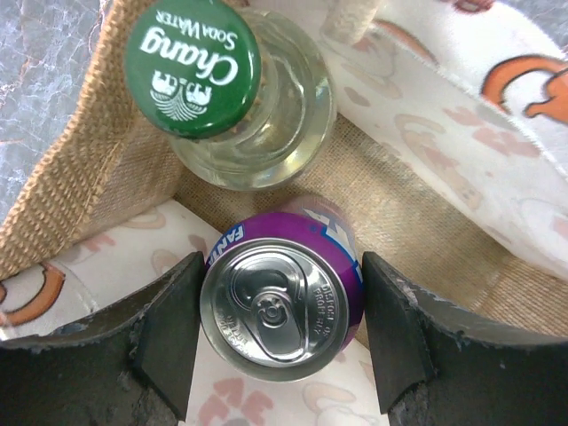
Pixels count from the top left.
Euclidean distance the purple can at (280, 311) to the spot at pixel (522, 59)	97 millimetres
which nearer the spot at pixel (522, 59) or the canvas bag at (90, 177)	The spot at pixel (522, 59)
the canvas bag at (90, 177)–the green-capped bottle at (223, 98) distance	67 millimetres
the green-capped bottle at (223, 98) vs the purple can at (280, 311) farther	The purple can
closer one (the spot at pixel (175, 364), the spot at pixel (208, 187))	The spot at pixel (175, 364)
